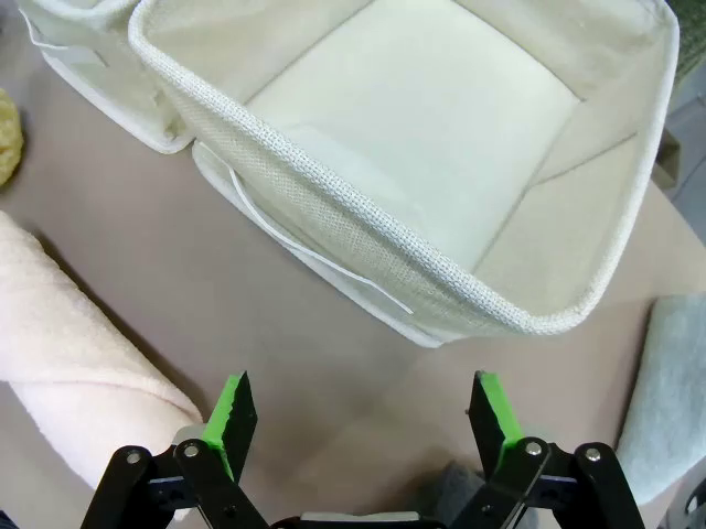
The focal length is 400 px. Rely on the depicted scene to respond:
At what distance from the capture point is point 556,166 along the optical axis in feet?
0.834

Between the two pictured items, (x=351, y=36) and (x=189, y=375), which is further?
(x=351, y=36)

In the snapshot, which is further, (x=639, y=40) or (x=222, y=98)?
(x=639, y=40)

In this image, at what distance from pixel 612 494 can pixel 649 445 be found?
24.1 cm

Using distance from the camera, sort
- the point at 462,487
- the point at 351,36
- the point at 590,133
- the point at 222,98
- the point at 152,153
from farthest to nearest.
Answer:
the point at 351,36, the point at 152,153, the point at 590,133, the point at 462,487, the point at 222,98

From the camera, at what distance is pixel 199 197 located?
0.830ft

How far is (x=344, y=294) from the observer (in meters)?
0.255

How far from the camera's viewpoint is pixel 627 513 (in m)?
0.064

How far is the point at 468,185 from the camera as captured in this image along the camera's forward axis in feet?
0.899

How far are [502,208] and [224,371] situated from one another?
0.221m

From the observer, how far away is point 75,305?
0.610ft

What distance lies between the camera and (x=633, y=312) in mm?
286

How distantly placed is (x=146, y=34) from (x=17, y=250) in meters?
0.149

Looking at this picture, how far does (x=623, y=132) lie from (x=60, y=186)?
1.234 feet

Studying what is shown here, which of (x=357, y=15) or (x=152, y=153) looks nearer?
(x=152, y=153)

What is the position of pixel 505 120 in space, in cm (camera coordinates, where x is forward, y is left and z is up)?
(28.9, -12.1, 12.3)

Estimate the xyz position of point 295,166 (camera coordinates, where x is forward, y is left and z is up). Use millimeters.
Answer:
(121, 18, 33)

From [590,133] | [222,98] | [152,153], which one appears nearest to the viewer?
[222,98]

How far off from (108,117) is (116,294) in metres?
0.140

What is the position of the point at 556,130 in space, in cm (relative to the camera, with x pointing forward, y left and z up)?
(29.5, -17.1, 12.2)

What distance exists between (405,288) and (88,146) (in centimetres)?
26.1

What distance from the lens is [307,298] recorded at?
252mm

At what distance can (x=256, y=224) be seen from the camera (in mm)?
254
